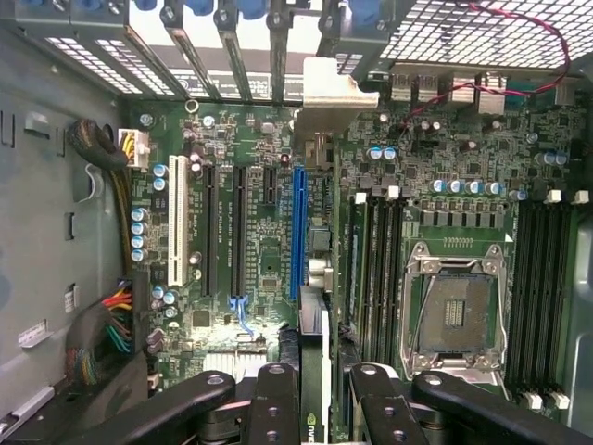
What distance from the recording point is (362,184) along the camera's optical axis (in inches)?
9.84

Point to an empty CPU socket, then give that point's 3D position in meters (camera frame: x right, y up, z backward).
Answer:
(454, 311), at (0.116, -0.061, -0.265)

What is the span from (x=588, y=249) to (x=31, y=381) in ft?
1.143

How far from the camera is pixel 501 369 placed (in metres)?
0.270

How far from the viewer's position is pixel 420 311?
26.2 centimetres

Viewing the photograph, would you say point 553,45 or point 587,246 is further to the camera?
point 587,246

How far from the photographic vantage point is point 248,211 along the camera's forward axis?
25.3 cm

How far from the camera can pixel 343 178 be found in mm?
254

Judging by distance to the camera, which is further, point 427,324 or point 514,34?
point 427,324

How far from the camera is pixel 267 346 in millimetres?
260

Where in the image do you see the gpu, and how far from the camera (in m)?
[313, 324], 0.135 m

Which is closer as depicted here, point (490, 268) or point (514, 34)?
point (514, 34)

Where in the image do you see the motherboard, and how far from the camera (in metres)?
(259, 278), 0.257 metres

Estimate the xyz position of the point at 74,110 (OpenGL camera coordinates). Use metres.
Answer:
(-0.116, 0.061, -0.190)

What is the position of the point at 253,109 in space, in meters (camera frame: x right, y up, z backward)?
(-0.029, 0.080, -0.248)

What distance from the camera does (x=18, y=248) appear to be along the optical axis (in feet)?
0.504

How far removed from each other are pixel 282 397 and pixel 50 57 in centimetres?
18.1

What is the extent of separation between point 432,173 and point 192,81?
6.68 inches

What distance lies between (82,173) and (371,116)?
0.184 metres

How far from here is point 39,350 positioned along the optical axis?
0.168m
